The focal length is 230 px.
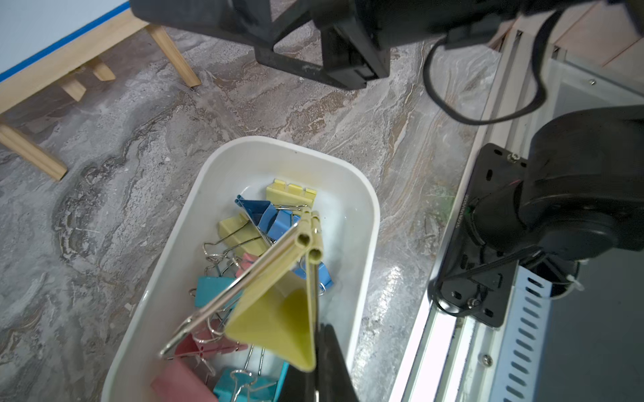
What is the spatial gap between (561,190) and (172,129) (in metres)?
0.375

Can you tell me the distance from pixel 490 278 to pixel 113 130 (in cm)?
46.0

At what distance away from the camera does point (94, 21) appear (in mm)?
204

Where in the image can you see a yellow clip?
(278,327)

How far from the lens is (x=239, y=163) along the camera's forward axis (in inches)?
8.78

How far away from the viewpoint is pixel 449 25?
9.0 cm

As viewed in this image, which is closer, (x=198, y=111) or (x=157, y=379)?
(x=157, y=379)

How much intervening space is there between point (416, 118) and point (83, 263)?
419 mm

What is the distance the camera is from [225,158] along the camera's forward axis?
0.680 feet

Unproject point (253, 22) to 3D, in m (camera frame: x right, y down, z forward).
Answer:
(-0.019, -0.052, 0.069)

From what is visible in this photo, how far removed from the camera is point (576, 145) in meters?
0.155

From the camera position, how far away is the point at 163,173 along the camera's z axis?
263mm

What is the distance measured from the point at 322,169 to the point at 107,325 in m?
0.252

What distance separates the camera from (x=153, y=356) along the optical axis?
17.2 centimetres

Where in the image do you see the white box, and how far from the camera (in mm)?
(369, 195), 203 mm

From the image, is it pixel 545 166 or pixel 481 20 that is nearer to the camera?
pixel 481 20

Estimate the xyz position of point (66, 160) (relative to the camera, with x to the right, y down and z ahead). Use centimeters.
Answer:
(-28.9, -4.9, 26.0)

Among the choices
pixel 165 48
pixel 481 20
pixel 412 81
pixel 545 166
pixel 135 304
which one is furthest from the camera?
pixel 412 81

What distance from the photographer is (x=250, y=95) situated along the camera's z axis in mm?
300
